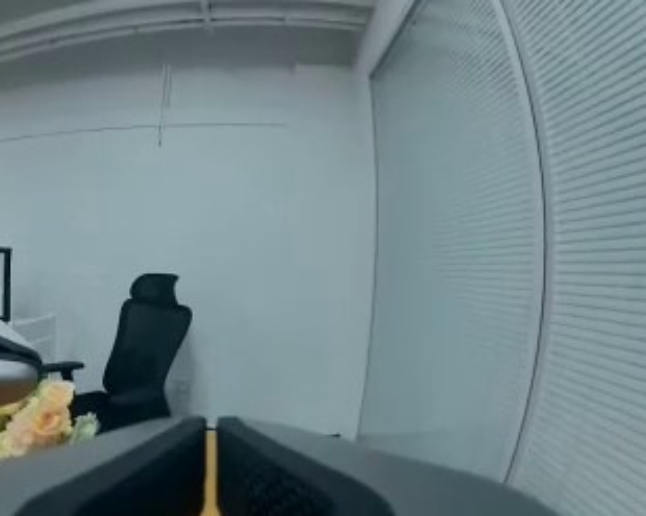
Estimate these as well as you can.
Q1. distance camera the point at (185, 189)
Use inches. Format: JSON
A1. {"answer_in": 72.9}

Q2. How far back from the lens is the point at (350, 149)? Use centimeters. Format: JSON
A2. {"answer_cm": 207.4}

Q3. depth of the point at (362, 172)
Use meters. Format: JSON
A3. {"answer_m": 1.942}

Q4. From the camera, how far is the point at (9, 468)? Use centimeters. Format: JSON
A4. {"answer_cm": 4.2}

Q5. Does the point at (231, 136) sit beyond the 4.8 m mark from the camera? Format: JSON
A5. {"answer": false}

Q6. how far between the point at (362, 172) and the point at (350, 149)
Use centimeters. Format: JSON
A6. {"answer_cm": 23.8}

